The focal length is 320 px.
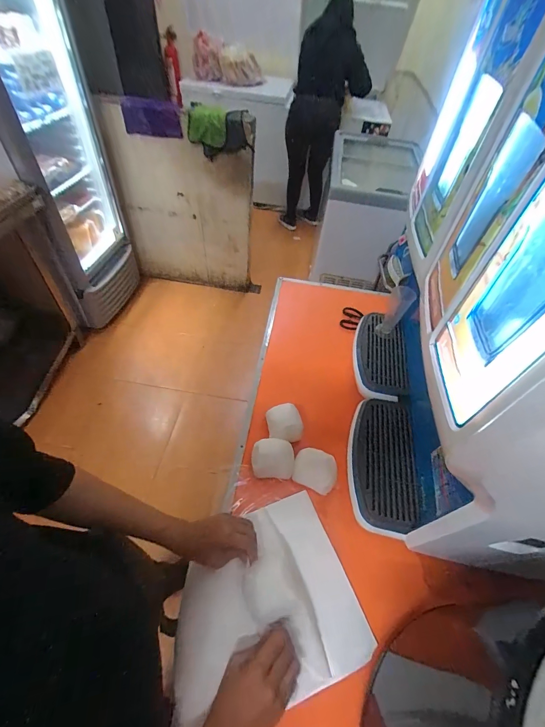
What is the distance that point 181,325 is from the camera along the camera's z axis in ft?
6.849

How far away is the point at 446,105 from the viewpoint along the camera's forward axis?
1.530 ft

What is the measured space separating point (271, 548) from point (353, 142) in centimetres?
240.3

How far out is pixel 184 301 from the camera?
215.2 cm

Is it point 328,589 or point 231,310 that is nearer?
point 328,589

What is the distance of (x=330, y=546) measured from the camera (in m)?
0.572

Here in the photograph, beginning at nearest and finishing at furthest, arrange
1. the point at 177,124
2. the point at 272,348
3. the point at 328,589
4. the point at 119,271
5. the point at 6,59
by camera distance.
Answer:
the point at 328,589
the point at 272,348
the point at 6,59
the point at 177,124
the point at 119,271

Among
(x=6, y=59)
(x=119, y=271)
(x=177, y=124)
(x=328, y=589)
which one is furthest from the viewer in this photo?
(x=119, y=271)

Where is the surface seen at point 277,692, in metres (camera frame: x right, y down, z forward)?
(0.007, 0.419, 0.404)

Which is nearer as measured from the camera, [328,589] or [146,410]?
[328,589]

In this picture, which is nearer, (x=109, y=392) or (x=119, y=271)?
(x=109, y=392)

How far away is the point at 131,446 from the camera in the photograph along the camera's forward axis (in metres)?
1.586

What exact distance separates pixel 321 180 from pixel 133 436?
2336 mm

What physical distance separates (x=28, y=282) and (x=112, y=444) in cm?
83.6

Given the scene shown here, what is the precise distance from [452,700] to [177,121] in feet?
6.628

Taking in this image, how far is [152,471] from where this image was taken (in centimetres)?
150.4

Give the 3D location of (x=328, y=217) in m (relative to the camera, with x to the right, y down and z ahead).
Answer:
(0.330, -0.864, 1.886)

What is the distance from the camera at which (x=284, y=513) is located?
0.597 metres

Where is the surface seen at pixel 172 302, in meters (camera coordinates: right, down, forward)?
(-0.669, -0.405, 2.123)

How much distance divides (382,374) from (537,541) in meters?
0.416

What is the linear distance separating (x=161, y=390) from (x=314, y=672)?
149.0cm

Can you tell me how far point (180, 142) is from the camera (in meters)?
1.633

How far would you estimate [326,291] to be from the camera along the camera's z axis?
1.027m
